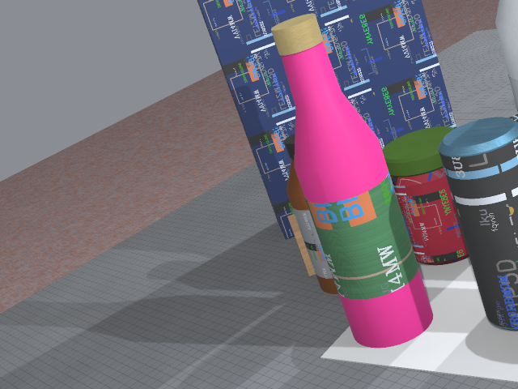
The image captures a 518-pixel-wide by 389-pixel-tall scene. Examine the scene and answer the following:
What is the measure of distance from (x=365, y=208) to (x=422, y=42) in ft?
0.95

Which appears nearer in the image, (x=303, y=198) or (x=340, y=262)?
(x=340, y=262)

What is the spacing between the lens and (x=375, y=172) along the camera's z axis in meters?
0.58

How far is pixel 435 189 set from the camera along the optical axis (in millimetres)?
669

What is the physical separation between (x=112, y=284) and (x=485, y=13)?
4283 mm

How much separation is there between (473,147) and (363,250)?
105 millimetres

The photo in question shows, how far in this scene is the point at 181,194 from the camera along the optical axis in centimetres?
367.8

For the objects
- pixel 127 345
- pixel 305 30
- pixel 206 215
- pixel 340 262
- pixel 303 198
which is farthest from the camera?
pixel 206 215

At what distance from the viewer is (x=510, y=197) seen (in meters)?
0.54

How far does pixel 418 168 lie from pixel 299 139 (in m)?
0.13

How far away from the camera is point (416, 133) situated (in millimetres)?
716

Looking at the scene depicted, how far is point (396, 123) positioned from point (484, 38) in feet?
1.74

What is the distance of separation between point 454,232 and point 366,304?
0.383 ft

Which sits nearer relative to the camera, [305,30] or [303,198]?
[305,30]

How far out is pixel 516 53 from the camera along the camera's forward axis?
0.56m

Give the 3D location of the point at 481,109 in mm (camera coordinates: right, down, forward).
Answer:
(256, -98, 1014)

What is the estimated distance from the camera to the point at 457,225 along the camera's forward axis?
68.0 cm

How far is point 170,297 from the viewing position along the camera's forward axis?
823mm

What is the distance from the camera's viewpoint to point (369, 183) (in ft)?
1.90

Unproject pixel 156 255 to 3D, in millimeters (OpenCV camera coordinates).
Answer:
(-109, 65, 936)

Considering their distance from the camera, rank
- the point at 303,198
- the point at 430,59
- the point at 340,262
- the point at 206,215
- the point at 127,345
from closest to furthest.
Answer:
1. the point at 340,262
2. the point at 303,198
3. the point at 127,345
4. the point at 430,59
5. the point at 206,215

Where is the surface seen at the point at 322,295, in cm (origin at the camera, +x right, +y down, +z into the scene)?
(5.2, 8.3, 72.4)

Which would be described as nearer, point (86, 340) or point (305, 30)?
point (305, 30)
